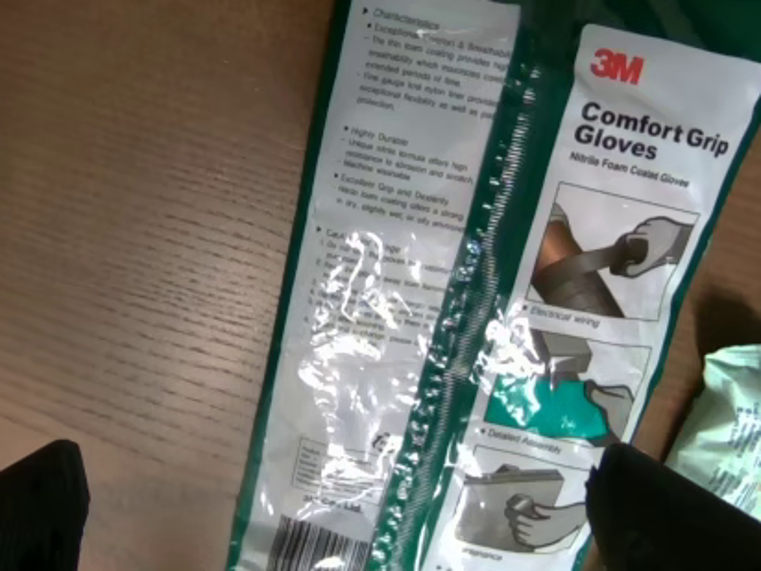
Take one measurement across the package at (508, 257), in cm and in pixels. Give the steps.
Real size ~ 12.9 cm
Edge pixels: (296, 216), (682, 291)
Apparent size = sqrt((682 - 296)**2 + (291 - 216)**2) = 393 px
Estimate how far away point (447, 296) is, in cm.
19.6
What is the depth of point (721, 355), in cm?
20.9
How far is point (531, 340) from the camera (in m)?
0.197
